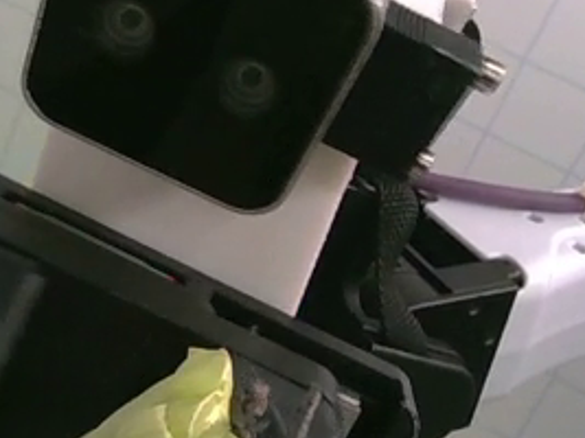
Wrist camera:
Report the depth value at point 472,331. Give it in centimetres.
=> About 27.1 centimetres.
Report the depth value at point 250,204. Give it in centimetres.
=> About 13.1 centimetres.
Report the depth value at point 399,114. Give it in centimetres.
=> About 12.5 centimetres.
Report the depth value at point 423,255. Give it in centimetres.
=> About 29.4 centimetres.
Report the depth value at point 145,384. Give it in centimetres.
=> About 13.1 centimetres.
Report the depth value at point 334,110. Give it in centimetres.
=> About 12.2 centimetres.
